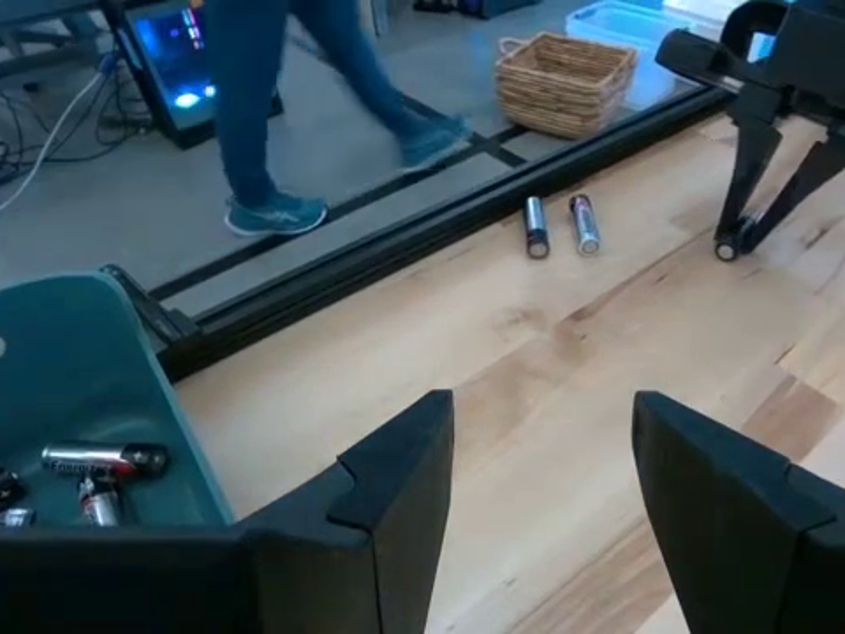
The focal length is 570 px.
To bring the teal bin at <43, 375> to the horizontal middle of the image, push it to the right.
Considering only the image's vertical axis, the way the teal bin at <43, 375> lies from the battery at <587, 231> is down.
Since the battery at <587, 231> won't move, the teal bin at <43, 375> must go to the right in the image to meet it.
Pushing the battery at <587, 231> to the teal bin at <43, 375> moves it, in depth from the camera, closer
